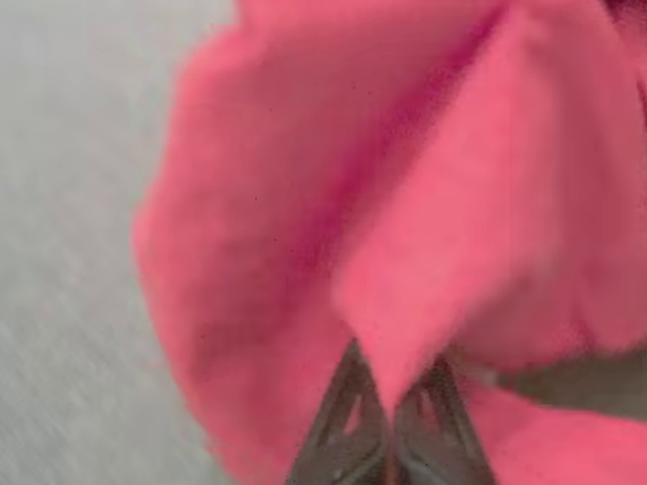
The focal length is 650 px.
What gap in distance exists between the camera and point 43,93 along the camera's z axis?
31.1 centimetres

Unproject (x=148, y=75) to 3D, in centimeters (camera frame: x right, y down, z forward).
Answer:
(-7.4, -7.1, 29.4)

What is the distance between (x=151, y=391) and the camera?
192 millimetres

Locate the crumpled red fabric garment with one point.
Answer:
(515, 208)

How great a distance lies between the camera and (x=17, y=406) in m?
0.207

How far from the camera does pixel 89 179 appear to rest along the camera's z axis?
0.262 metres

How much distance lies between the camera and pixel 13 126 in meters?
0.302

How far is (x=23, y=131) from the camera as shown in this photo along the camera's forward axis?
0.973 feet

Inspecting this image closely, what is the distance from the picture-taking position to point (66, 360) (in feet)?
0.692

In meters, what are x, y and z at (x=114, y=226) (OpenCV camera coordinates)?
(-0.074, -0.005, 0.241)

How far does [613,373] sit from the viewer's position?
0.151m
